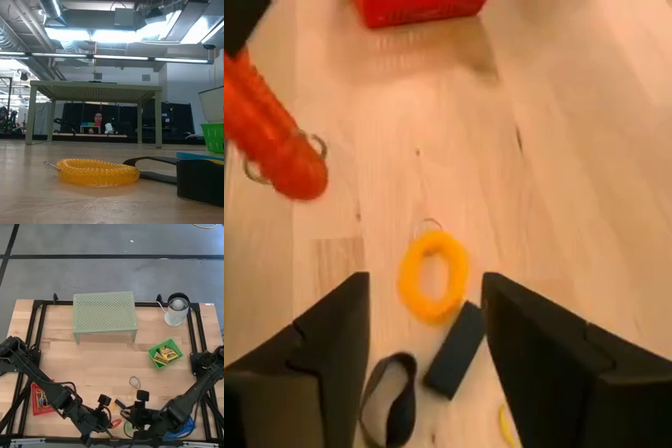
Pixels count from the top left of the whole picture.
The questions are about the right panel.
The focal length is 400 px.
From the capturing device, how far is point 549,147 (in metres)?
0.353

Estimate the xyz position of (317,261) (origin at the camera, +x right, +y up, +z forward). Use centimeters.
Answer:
(-8.6, -2.5, 25.9)

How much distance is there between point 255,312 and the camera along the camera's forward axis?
234 millimetres

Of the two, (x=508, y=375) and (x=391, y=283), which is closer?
(x=508, y=375)

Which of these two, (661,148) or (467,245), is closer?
(467,245)

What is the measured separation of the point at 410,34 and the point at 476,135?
135mm

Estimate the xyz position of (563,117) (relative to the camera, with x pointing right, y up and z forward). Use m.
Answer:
(0.100, 0.094, 0.374)

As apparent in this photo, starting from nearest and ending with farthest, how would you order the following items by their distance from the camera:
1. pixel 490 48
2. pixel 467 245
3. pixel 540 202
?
pixel 467 245 → pixel 540 202 → pixel 490 48

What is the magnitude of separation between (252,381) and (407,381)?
0.697 feet

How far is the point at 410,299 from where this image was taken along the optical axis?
10.21 inches

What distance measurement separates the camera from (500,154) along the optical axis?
337mm

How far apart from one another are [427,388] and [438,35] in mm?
325

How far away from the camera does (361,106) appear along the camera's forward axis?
333mm

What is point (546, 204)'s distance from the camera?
322mm

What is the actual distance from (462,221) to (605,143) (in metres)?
0.157

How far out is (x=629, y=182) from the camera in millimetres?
351

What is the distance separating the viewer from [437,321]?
0.257m
